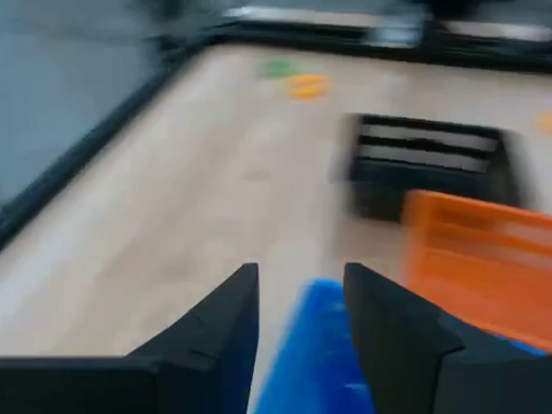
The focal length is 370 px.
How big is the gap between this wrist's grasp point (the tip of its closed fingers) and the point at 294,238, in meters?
0.246

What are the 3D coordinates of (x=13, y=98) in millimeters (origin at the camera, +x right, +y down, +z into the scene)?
(-1433, -593, 1966)

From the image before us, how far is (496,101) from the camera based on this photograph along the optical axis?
19.85 inches

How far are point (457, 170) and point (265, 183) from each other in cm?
20.6

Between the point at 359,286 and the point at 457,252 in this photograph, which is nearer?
the point at 359,286

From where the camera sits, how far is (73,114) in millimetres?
1924

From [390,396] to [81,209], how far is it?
39.1 centimetres

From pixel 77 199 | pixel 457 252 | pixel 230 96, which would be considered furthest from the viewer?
pixel 230 96

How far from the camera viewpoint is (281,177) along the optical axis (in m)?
0.414

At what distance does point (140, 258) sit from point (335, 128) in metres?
0.281

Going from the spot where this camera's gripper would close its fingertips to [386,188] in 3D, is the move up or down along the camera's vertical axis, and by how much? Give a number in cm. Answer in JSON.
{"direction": "up", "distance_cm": 3.7}

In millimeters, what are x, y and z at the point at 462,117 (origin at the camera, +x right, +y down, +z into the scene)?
(237, -113, 481)

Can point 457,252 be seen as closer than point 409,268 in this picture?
No

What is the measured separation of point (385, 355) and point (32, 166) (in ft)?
6.521

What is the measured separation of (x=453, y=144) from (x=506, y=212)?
119 millimetres

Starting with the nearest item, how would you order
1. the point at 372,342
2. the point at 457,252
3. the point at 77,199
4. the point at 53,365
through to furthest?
the point at 53,365, the point at 372,342, the point at 457,252, the point at 77,199

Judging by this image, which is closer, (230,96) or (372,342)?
(372,342)

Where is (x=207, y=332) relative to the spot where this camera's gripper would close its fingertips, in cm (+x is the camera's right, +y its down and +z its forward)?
(-1.8, 0.2, -4.5)

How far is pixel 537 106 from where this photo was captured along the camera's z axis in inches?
19.36

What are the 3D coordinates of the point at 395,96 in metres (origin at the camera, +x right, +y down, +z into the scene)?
(0.165, -0.154, 0.523)

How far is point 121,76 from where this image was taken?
2.146 m

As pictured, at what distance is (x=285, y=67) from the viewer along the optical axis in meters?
0.589

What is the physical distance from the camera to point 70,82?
208.9 centimetres

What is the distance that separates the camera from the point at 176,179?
0.416m

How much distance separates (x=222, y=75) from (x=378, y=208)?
35.7cm

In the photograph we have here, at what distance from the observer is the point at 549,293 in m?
0.306

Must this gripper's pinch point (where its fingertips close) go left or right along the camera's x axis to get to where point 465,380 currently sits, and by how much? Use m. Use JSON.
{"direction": "right", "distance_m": 0.020}
